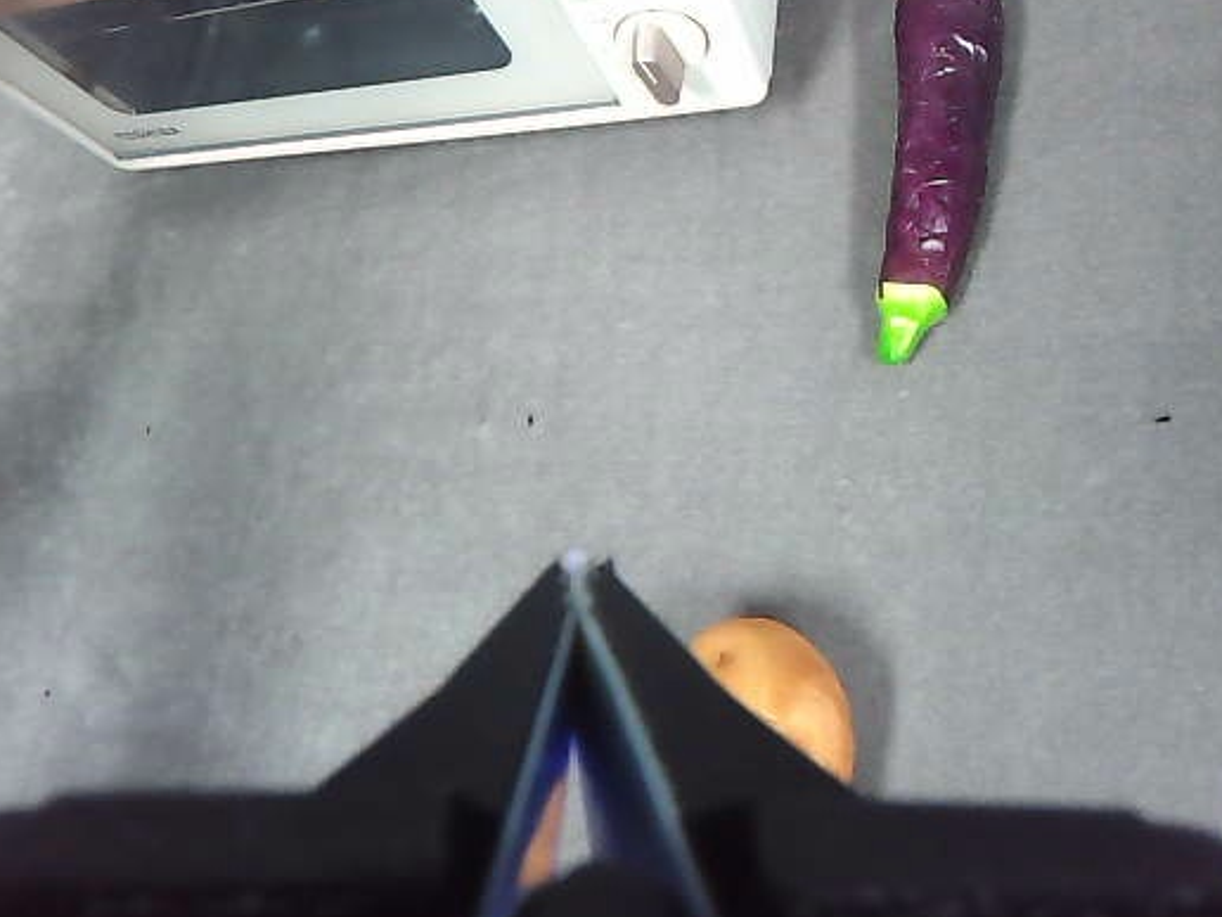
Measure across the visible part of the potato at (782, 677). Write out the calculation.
Actual size: about 6.0 cm
Endpoints: (713, 623), (856, 736)
Size in the image = sqrt((856 - 713)^2 + (736 - 623)^2) = 182 px
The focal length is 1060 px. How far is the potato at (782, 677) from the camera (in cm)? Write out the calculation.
Depth = focal length * actual size / size in the image = 1060 * 6.0 / 182 = 34.9 cm
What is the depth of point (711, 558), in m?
0.429
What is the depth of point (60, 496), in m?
0.562
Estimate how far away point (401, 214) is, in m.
0.545
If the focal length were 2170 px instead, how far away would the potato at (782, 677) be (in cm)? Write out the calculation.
Depth = focal length * actual size / size in the image = 2170 * 6.0 / 182 = 71.5 cm
